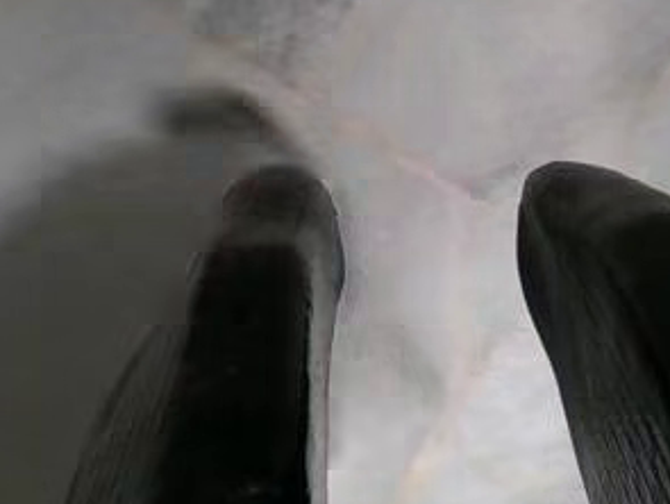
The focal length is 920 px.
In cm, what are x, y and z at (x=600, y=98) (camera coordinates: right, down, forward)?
(18.4, -10.6, 62.5)

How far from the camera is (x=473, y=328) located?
2.137 ft

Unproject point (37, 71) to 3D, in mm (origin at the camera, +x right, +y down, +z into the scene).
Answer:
(-205, -124, 621)

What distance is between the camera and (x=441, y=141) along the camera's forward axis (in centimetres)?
62.9

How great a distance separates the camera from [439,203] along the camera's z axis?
2.087 ft

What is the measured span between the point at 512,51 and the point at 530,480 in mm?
301

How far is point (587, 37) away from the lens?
2.028ft

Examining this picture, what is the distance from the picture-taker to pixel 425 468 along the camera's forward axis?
66.9 centimetres

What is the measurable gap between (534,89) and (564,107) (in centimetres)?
2.4

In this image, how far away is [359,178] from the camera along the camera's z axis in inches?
24.92

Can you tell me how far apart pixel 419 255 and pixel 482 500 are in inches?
7.10

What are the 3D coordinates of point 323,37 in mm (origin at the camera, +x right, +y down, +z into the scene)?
(-8, -147, 617)

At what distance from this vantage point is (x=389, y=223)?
638mm

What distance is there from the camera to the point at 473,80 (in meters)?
0.622

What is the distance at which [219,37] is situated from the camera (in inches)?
24.31
